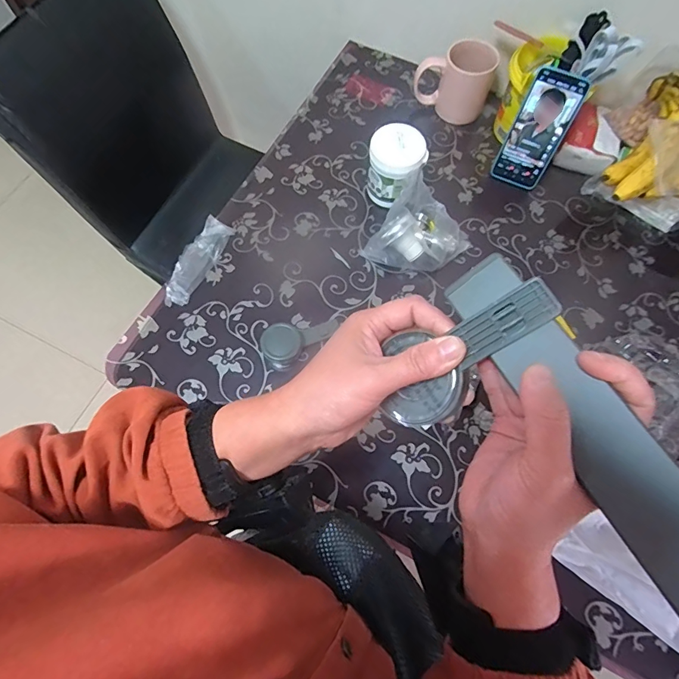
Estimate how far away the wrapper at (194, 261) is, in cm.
66.6
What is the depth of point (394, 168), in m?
0.630
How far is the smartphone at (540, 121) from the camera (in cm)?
67.0
